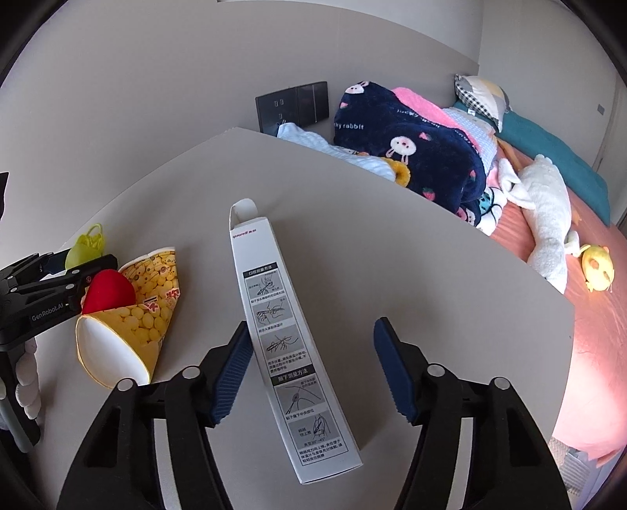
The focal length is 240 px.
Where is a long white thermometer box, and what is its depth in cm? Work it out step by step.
Pixel: (288, 345)
Edge pixels: (256, 357), (312, 335)
Apparent size = sqrt((312 - 256)^2 + (357 - 335)^2) = 60 px
True size ≈ 2.6 cm
Distance from the camera = focal length * true size / apparent size = 240 * 2.6 / 60 = 10.4 cm
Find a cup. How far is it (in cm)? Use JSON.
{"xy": [133, 314], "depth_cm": 10.1}
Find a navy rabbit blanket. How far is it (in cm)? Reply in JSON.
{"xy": [412, 149], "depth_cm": 32.2}
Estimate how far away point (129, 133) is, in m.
0.202
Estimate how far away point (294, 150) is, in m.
0.256
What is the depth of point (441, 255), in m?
0.158
